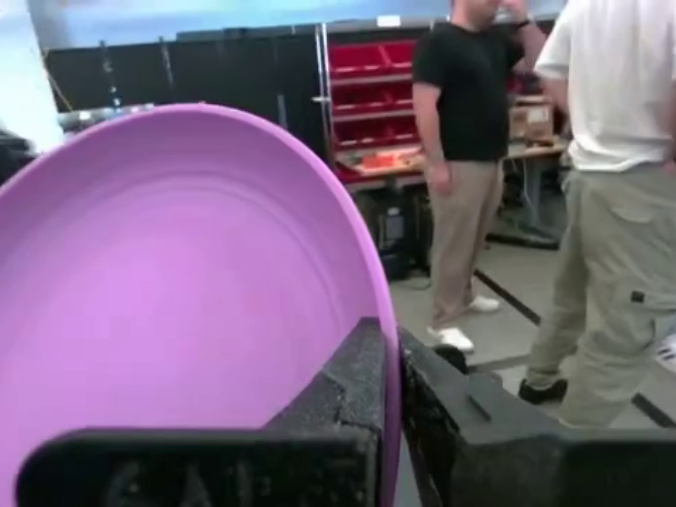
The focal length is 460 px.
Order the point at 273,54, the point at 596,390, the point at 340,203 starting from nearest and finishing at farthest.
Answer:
the point at 340,203, the point at 596,390, the point at 273,54

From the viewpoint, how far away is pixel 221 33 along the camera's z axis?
3.343 m

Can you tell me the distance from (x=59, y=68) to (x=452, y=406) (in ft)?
12.961

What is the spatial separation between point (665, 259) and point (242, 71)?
311.8 cm

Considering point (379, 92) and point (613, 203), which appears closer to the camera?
point (613, 203)

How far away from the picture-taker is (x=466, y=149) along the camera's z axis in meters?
1.763

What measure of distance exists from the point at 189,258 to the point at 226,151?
4.0cm

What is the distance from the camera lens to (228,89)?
3.441 m

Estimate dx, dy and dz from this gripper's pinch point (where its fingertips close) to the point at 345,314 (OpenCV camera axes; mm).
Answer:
(-8, -1, 26)

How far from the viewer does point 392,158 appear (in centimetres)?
289.7

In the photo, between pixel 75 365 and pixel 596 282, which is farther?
pixel 596 282

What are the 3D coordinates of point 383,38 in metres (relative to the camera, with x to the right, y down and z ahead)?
(0.346, -1.630, 3.464)

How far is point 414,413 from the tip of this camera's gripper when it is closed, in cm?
3.0

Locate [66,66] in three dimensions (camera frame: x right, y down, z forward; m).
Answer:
(-1.925, -1.324, 3.205)

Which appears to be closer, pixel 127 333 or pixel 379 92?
pixel 127 333

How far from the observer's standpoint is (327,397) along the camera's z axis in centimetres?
6.7

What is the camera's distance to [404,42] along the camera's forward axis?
3495mm

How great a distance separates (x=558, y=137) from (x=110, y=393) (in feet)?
10.481

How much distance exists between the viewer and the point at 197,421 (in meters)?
0.147

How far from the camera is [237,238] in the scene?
0.519 feet

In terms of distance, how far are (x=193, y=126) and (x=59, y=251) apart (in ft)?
0.226

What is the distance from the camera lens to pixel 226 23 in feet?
11.510

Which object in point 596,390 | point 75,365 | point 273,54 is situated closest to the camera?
point 75,365

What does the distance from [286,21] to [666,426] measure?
344.4 cm

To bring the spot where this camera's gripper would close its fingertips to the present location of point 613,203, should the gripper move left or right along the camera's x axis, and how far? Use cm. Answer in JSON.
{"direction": "right", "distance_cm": 63.7}

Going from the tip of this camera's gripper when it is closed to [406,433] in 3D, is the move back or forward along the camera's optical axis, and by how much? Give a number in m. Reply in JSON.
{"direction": "back", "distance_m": 0.021}

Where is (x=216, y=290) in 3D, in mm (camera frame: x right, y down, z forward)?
(-42, 13, 158)
